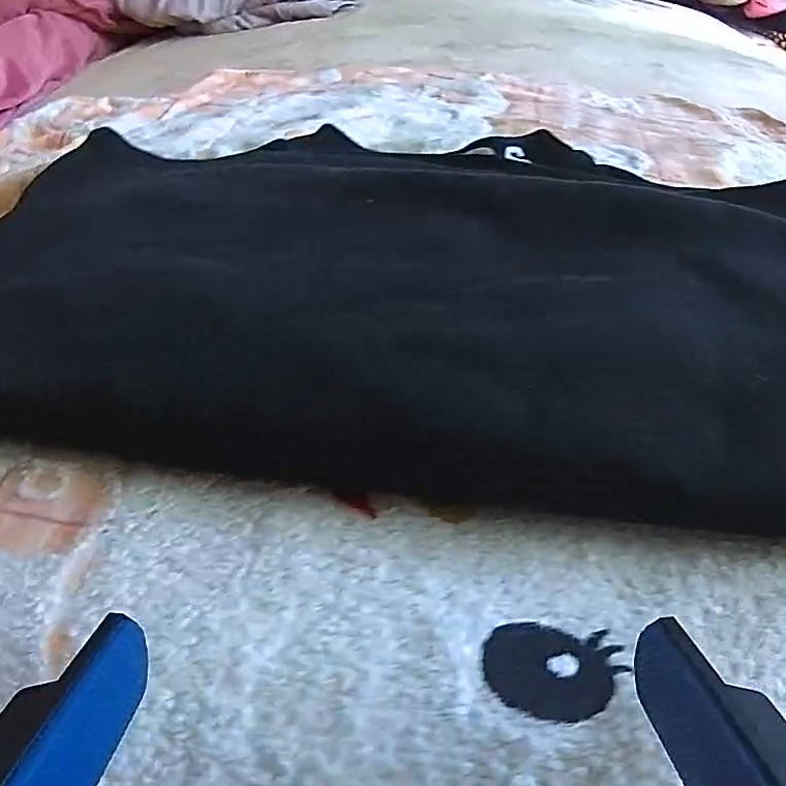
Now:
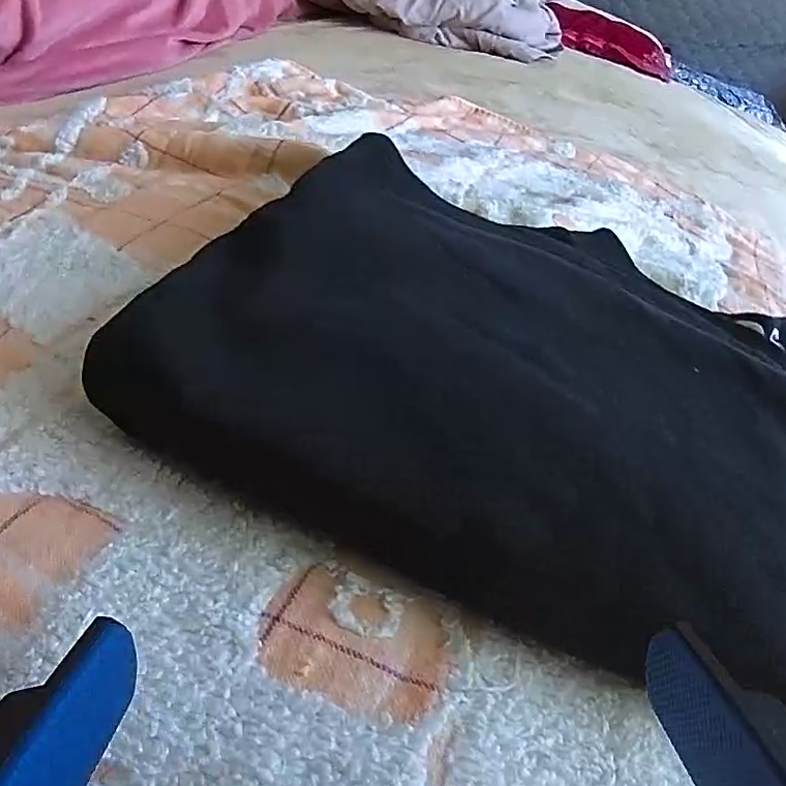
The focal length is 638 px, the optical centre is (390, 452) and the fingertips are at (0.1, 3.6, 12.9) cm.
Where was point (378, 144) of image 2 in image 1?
[98, 135]
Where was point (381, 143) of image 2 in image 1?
[101, 133]
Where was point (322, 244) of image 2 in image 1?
[28, 232]
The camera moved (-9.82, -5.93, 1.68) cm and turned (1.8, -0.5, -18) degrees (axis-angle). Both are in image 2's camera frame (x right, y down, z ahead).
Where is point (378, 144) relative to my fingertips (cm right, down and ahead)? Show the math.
In image 1: (98, 135)
Lens distortion: too large to triangulate
Estimated depth ≈ 30.0 cm
Right of the camera ≈ -0.7 cm
Down from the camera ≈ -15.8 cm
Offset = (right, down, depth) − fingertips = (-0.7, -15.8, 30.0) − (0.1, 3.6, 12.9) = (-0.8, -19.4, 17.1) cm
Would closing now pinch that exact spot? no
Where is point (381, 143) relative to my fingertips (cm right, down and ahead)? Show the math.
In image 1: (101, 133)
Lens distortion: too large to triangulate
Estimated depth ≈ 30.3 cm
Right of the camera ≈ -0.5 cm
Down from the camera ≈ -16.0 cm
Offset = (right, down, depth) − fingertips = (-0.5, -16.0, 30.3) − (0.1, 3.6, 12.9) = (-0.6, -19.6, 17.4) cm
Would closing now pinch that exact spot? no
